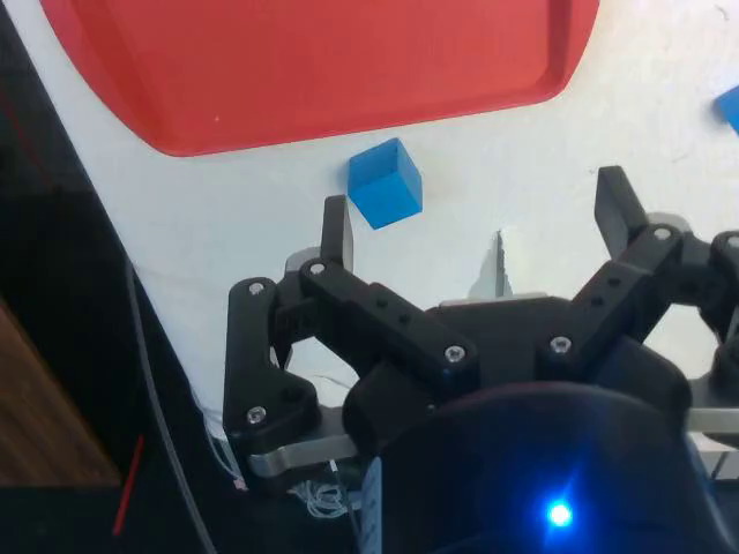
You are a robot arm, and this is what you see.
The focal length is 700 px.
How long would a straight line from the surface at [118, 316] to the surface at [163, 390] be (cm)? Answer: 23.5 cm
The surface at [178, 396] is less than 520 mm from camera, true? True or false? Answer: false
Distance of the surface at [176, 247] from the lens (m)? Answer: 0.719 m
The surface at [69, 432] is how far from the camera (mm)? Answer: 1058 mm
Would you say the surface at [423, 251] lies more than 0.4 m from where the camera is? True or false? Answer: true
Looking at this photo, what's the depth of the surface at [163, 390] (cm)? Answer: 126.0 cm
